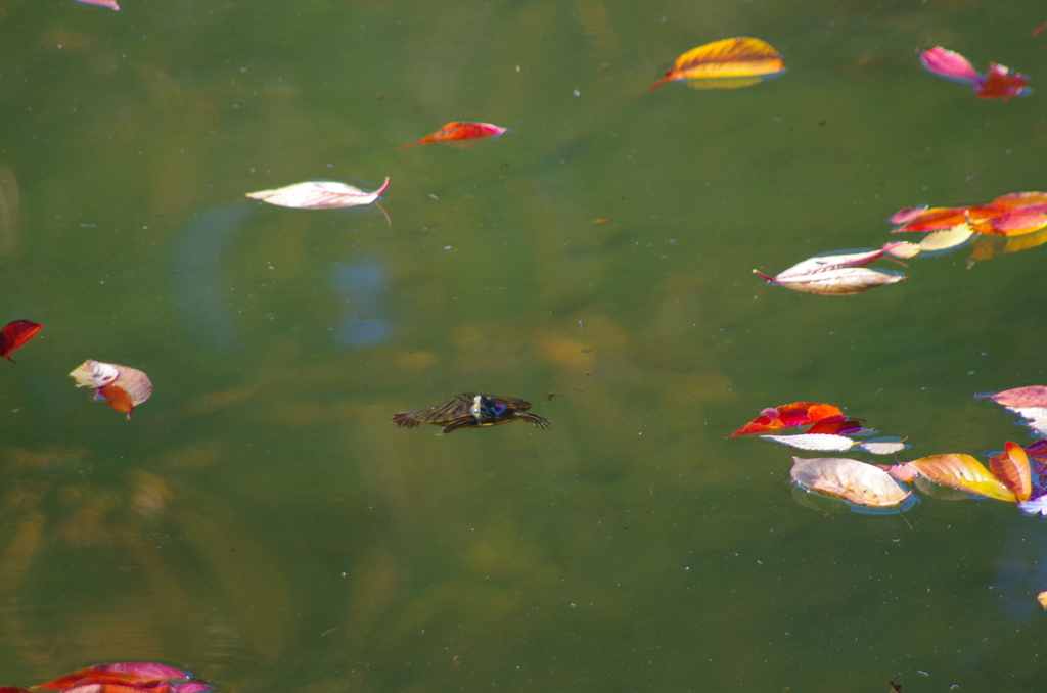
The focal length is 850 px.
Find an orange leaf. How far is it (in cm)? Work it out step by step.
Pixel: (727, 65)
Opposite edges: (648, 89), (781, 58)
Span in pixels = sqrt((781 - 648)^2 + (89 - 58)^2) = 137 px
True span: about 8.3 cm
Distance from the camera = focal length * true span / span in pixels = 850 * 8.3 / 137 = 51.5 cm
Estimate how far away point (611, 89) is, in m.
0.518
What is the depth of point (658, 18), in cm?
51.7
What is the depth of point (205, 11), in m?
0.503
